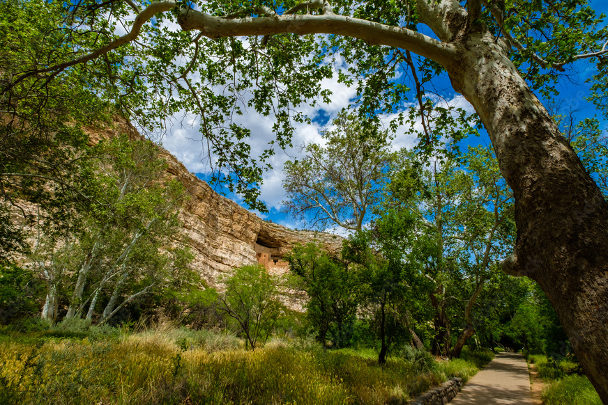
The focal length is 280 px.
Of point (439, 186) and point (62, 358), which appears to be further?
point (439, 186)

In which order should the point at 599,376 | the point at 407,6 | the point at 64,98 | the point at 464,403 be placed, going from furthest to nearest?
1. the point at 464,403
2. the point at 64,98
3. the point at 407,6
4. the point at 599,376

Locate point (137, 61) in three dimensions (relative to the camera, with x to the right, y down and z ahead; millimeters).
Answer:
(-3035, -2572, 4956)

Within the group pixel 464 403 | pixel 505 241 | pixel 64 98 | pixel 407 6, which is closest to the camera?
pixel 407 6

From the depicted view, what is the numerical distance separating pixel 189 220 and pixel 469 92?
24.2 m

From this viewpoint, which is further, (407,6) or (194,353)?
(194,353)

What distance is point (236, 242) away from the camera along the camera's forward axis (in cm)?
2834

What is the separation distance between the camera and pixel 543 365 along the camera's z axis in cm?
1523

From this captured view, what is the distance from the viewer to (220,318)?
52.6 ft

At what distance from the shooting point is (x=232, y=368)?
4932 mm

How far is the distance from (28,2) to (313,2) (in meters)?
5.73

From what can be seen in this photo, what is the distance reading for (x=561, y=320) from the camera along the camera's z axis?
1674 mm

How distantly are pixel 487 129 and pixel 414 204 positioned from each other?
1459 centimetres

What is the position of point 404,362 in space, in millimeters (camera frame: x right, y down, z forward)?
(3361, 5324, 9306)

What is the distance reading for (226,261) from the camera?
25.6 metres

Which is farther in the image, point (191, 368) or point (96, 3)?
point (191, 368)

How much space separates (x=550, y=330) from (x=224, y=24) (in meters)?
17.3

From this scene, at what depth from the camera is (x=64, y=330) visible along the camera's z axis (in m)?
10.0

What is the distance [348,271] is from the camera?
32.8 ft

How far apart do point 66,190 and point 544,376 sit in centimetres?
1918

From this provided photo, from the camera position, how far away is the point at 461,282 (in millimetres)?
14267

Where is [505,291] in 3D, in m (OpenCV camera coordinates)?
(11.61, 5.13, 15.96)

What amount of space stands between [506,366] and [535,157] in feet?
68.7
